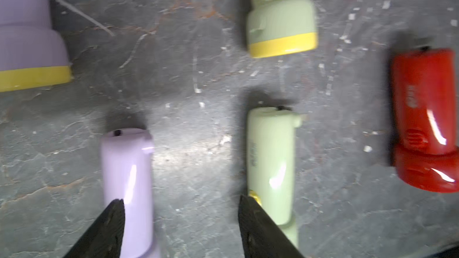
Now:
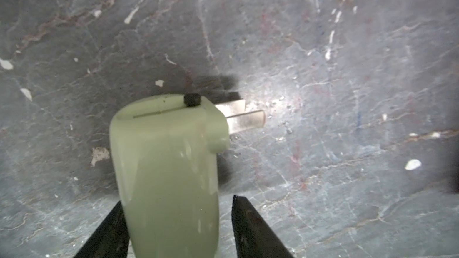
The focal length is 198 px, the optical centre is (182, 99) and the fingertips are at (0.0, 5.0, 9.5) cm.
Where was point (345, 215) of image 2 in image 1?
[340, 179]
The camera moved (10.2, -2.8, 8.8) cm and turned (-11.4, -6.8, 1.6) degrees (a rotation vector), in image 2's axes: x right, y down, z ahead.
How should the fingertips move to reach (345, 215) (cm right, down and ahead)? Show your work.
In image 1: (340, 179)
Lens distortion: small
With the camera's turn undone = (340, 179) rotated by (11.4, 6.8, -1.6) degrees = (373, 137)
Parallax in y = 137 - 215 = -78 px
Pixels from centre = 137 - 99 = 38 px
Depth = (focal length * move down - pixels from centre * move ahead) / parallax = (198 * (-2.8) - 38 * 8.8) / (-78) = (-554.4 - 334.4) / (-78) = -888.8 / (-78) = 11.4 cm
Right of the camera ≈ 9.4 cm
Down from the camera ≈ 6.3 cm
Offset = (right, down, depth) - fingertips = (9.4, 6.3, 11.4) - (0.0, 5.0, 9.5) = (9.4, 1.3, 1.9) cm
If I closed now, would that point be between the fingertips? no
